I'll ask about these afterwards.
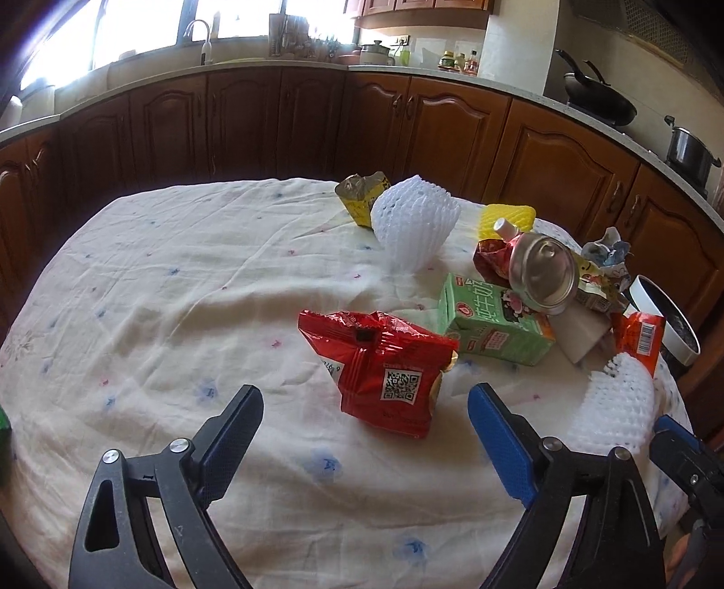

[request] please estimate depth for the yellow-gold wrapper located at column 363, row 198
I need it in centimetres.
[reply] 28.8cm
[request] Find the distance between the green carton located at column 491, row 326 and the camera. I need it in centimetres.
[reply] 17.6cm
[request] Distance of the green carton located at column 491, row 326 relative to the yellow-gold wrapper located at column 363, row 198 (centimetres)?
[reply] 19.2cm
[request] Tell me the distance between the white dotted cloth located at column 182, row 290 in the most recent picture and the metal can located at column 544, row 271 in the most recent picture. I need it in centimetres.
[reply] 27.5cm
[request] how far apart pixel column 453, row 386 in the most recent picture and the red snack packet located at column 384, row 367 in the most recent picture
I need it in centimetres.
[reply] 7.4cm
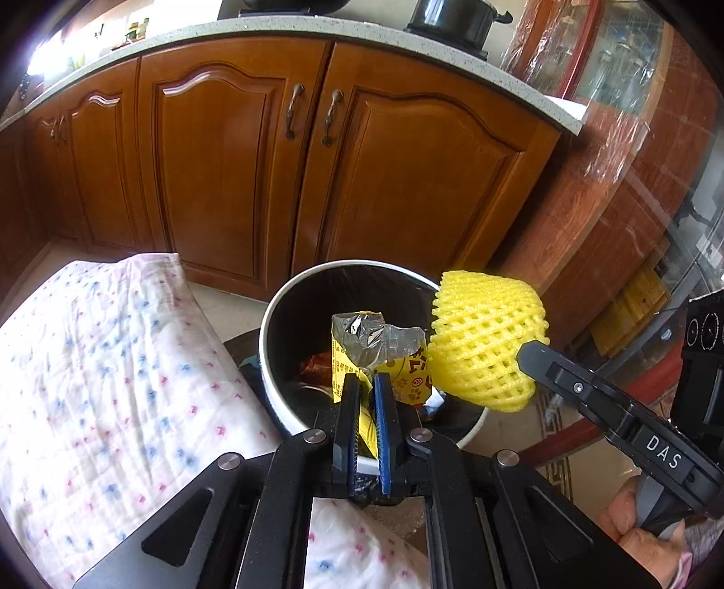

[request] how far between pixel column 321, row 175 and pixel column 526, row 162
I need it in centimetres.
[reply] 35.5cm
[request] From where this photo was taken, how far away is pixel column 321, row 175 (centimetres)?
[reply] 46.0cm
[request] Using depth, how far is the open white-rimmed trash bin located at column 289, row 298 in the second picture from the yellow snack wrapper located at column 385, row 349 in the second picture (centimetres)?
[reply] 12.2cm
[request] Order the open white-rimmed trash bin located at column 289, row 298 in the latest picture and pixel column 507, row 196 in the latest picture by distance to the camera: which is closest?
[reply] the open white-rimmed trash bin located at column 289, row 298 in the latest picture
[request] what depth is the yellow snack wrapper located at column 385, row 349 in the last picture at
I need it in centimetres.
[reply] 13.3cm
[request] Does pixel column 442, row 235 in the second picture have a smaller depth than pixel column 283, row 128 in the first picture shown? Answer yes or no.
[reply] yes
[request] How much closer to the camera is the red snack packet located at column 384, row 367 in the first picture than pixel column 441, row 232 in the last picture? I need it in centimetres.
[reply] 37.3cm
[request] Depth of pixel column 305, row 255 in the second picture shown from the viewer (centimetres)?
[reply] 60.0cm
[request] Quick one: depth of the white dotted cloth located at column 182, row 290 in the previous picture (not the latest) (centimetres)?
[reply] 19.5cm
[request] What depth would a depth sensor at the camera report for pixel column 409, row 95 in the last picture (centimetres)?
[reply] 33.2cm
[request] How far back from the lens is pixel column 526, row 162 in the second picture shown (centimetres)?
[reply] 36.6cm
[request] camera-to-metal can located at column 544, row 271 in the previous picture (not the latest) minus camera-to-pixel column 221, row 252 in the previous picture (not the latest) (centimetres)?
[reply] -7.5cm
